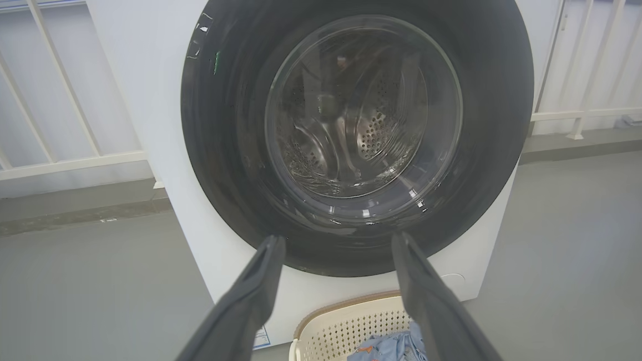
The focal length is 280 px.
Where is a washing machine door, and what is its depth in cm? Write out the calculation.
Location: (223, 167)
Edges: (185, 138), (524, 138)
Size in the image = 524 - 185 = 339 px
True size ≈ 47.2 cm
Distance from the camera = focal length * true size / size in the image = 280 * 47.2 / 339 = 39.0 cm
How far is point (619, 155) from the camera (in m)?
1.419
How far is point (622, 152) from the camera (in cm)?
143.4
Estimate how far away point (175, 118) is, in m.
0.353
